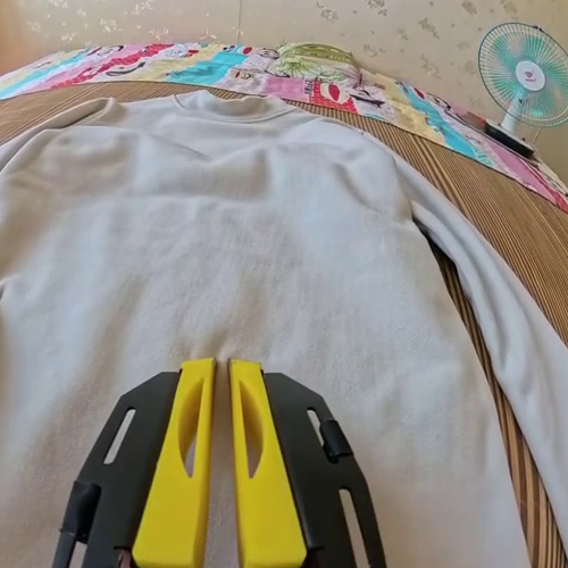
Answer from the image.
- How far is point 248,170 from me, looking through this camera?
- 301 mm
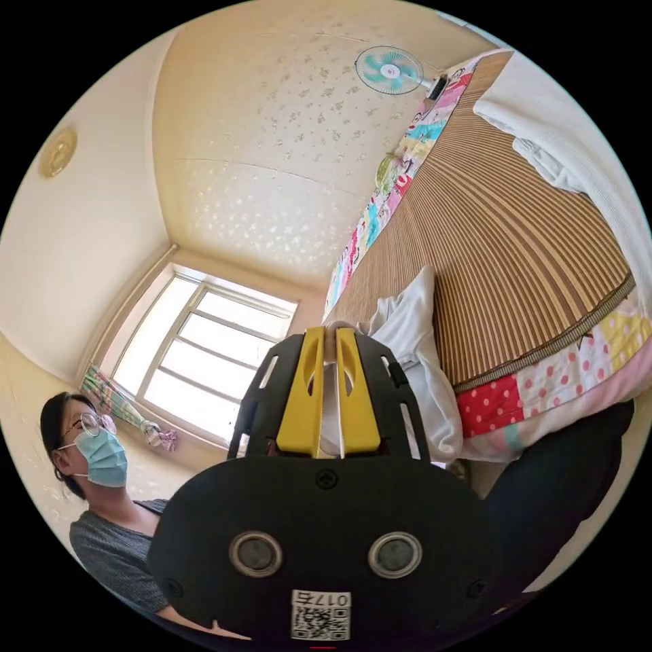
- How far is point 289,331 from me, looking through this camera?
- 2166 mm
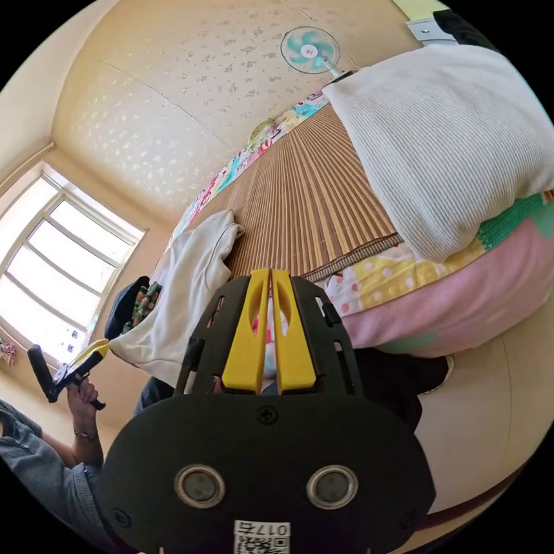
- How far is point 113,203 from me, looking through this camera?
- 1542 mm
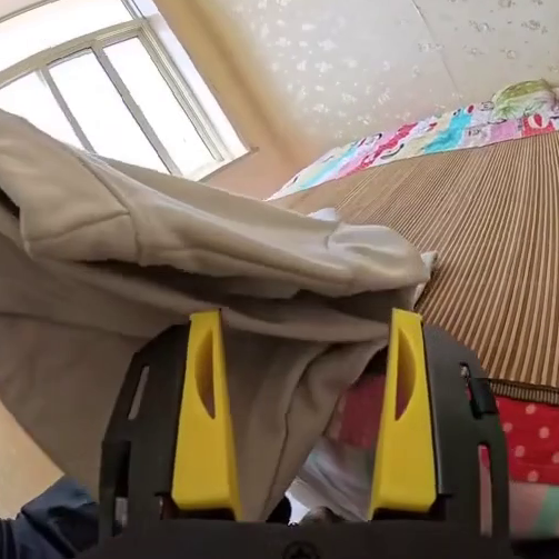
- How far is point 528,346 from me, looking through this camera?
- 214 mm
